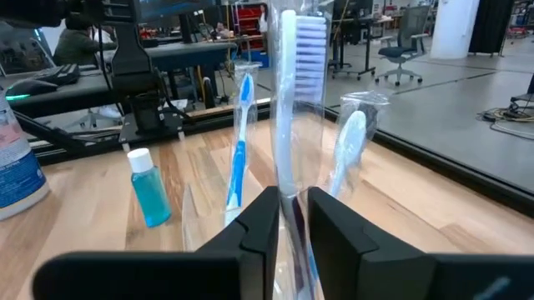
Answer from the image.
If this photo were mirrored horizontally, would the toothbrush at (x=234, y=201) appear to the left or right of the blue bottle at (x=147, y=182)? Left.
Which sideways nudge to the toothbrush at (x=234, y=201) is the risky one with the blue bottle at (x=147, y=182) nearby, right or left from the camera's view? Left.
